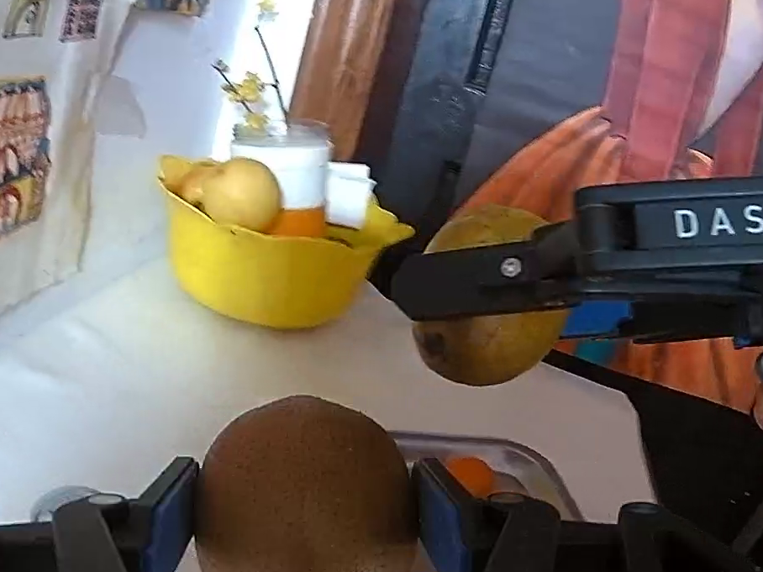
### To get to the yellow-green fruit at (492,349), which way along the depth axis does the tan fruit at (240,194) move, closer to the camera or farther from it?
closer

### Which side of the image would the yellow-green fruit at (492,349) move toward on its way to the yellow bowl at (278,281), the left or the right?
left

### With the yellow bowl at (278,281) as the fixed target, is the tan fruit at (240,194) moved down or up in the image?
down

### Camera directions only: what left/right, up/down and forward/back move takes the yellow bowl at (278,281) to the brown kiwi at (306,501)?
right 0.8 inches, down 2.5 inches, back 13.9 inches

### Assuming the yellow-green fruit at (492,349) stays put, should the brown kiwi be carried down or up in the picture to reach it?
up

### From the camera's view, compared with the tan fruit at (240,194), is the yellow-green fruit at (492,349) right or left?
right

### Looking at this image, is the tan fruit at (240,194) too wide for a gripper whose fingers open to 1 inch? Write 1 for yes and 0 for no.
1

